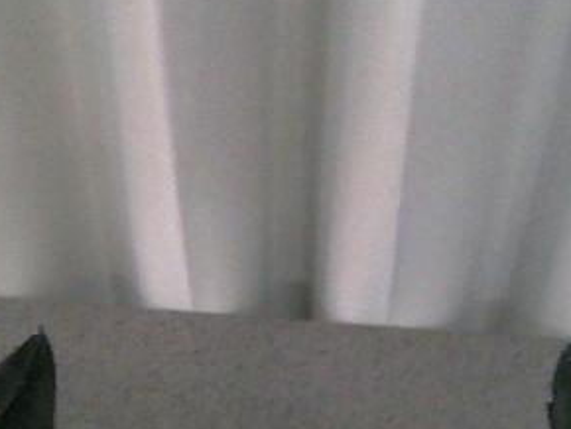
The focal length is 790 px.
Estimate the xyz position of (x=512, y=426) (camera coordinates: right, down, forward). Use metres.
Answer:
(0.143, 0.133, 0.511)

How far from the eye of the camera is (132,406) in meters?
0.52

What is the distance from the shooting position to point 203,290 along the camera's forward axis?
1.876 ft

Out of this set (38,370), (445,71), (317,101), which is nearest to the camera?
(38,370)

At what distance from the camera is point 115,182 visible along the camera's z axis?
1.736 feet

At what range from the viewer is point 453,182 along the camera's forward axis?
19.98 inches

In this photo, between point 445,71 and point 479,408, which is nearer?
point 445,71

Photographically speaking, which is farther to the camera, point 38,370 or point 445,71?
point 445,71

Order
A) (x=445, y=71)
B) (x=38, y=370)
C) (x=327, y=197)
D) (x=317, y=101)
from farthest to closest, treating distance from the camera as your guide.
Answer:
(x=327, y=197) > (x=317, y=101) > (x=445, y=71) > (x=38, y=370)

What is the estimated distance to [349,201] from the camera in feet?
1.70

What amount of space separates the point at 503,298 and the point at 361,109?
0.22 meters

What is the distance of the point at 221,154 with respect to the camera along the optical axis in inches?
19.80

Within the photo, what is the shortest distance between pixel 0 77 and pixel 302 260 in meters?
0.25

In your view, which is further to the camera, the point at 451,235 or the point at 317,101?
the point at 451,235

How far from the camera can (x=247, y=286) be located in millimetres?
591

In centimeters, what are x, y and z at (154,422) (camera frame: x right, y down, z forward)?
(-8.6, 13.5, 51.1)

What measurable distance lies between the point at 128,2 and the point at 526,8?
22.3cm

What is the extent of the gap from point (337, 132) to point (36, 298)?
0.28m

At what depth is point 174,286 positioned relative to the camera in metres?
0.57

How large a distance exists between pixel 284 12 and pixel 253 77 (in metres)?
0.04

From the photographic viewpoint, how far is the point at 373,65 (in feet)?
1.46

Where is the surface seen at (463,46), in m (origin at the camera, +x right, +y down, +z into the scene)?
(0.099, -0.094, 0.443)

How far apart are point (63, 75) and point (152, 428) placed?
0.23 meters
